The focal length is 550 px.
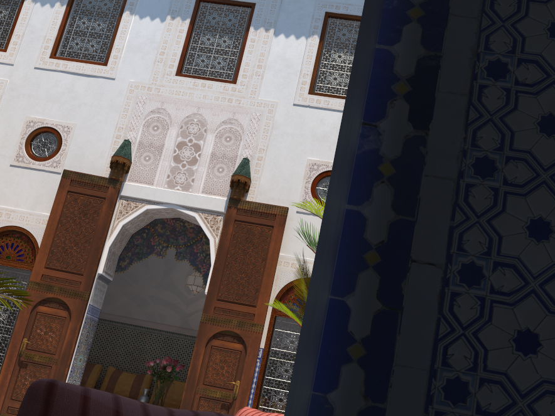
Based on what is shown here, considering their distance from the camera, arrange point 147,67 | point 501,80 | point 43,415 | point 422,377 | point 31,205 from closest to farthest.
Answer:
point 422,377 → point 501,80 → point 43,415 → point 31,205 → point 147,67

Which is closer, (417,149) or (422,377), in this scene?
(422,377)

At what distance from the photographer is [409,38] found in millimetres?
319

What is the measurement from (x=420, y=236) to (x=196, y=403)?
4.72 meters

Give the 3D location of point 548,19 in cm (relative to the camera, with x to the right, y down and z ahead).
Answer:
(15, -10, 32)

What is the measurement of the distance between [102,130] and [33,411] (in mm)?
5166

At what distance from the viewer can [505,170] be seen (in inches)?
11.2

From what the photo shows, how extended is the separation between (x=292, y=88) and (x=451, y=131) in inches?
219

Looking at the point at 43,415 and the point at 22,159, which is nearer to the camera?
the point at 43,415

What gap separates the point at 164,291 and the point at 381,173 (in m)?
7.44

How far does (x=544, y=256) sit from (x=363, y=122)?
0.38 ft

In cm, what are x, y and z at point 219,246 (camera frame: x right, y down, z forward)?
(-54, 36, 511)

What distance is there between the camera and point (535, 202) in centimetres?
28

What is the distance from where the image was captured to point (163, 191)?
17.8ft

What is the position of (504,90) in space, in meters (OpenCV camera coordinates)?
(0.12, -0.06, 0.30)

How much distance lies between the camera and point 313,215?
5226mm

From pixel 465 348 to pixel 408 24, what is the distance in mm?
181

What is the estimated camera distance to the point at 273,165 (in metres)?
5.45

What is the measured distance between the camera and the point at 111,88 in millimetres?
5927

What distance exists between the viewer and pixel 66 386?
0.94m

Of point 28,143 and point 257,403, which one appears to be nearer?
point 257,403

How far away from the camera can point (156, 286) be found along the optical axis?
24.6ft

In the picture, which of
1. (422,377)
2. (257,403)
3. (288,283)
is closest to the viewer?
(422,377)
